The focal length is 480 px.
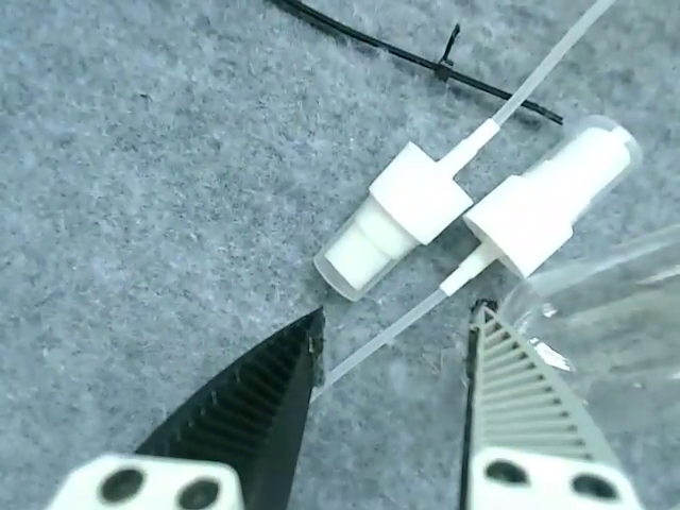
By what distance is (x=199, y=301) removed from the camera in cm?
15.0

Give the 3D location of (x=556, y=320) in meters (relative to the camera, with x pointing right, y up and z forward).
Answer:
(0.064, -0.019, 0.141)

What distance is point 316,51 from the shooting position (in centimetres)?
13.5

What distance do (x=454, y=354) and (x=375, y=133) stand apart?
0.070m

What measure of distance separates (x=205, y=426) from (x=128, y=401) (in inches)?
3.21

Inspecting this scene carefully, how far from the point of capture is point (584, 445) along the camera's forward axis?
0.081 m

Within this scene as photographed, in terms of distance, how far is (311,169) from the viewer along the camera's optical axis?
0.140 meters

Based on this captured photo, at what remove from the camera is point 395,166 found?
0.407ft

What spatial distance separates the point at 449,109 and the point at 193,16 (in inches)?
3.02

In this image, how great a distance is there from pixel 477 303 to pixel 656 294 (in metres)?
0.051

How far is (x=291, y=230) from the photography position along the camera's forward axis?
0.472 ft

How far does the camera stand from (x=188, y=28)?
136mm

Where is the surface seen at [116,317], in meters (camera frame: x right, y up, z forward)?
(-0.071, -0.020, 0.153)

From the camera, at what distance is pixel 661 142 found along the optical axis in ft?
0.432
